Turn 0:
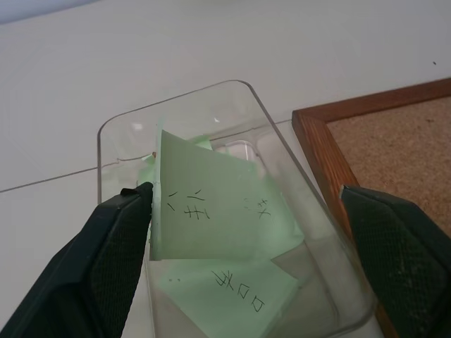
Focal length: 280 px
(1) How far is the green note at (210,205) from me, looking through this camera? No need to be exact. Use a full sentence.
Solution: The green note at (210,205) has a depth from the camera of 116mm.
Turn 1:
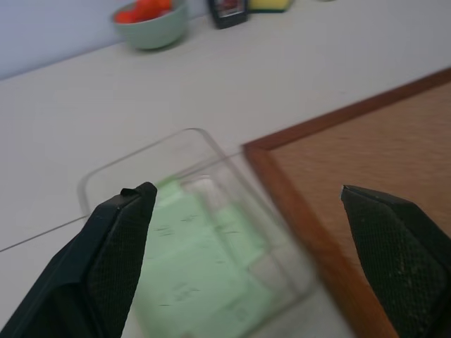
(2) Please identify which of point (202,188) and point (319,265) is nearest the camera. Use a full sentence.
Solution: Of the two, point (202,188) and point (319,265), the one nearest the camera is point (319,265).
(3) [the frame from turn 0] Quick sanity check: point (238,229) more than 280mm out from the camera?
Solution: No.
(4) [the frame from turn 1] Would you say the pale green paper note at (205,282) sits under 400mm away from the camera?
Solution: Yes.
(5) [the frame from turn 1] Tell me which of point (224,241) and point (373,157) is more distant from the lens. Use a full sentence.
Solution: When point (224,241) and point (373,157) are compared by camera distance, the farther is point (373,157).
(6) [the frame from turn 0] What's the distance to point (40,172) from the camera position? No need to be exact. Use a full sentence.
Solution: The range from the camera to point (40,172) is 236mm.
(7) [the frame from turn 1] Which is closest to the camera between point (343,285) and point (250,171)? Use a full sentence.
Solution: Between point (343,285) and point (250,171), the lens is nearest to point (343,285).
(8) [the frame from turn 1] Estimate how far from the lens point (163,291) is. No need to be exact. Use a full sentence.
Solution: The camera is separated from point (163,291) by 179mm.
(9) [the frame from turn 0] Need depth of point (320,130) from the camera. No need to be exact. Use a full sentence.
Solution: Point (320,130) sits 198mm from the camera.
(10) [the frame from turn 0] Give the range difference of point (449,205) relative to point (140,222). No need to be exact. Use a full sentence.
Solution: How much farther point (449,205) is than point (140,222) from the camera: 65mm.
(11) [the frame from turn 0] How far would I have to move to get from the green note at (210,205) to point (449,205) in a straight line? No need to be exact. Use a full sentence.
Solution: Going straight from the green note at (210,205) to point (449,205) covers 133mm.
